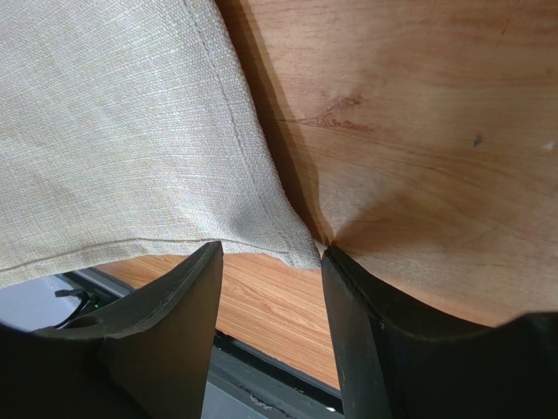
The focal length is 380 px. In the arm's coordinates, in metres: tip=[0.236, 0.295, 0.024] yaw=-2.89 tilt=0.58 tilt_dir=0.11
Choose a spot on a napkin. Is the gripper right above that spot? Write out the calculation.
Napkin: at (83, 148)
Going straight down, the gripper lands at: (276, 248)
Gap right in the picture ≈ -0.102 m
Gap up in the picture ≈ 0.015 m
Picture right, in the arm's axes = (cos(yaw), sin(yaw)) = (cos(-2.89), sin(-2.89)) = (-0.969, -0.249)
Picture up, in the arm's axes = (-sin(yaw), cos(yaw)) = (0.249, -0.969)
Move = gap right × picture right + gap up × picture up = -0.102 × (-0.969, -0.249) + 0.015 × (0.249, -0.969) = (0.103, 0.011) m
New position = tip + move = (0.236, 0.295) + (0.103, 0.011) = (0.339, 0.306) m
Length of the move = √(0.103² + 0.011²) = 0.104 m
Lined up (within 0.02 m)? 0.104 ≥ 0.02, so no
